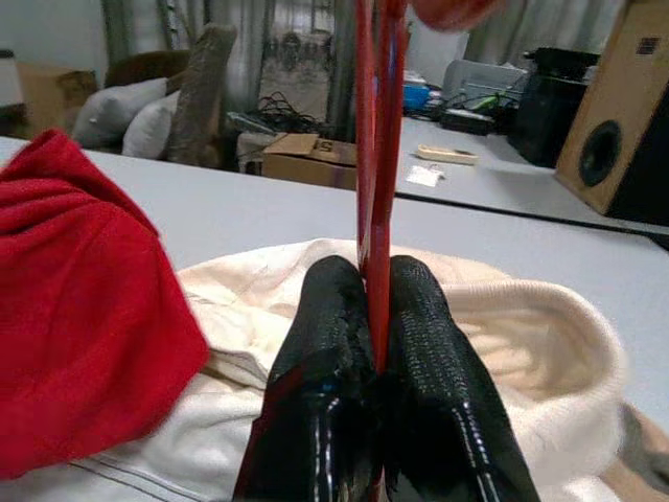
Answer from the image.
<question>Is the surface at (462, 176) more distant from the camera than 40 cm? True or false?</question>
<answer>True</answer>
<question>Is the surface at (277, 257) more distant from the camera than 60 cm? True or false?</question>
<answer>False</answer>
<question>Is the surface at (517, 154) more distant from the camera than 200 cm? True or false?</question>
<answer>False</answer>
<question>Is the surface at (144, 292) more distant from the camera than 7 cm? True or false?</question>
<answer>True</answer>
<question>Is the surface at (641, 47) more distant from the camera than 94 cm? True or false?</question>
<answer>False</answer>
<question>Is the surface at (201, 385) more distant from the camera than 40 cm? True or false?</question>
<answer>False</answer>
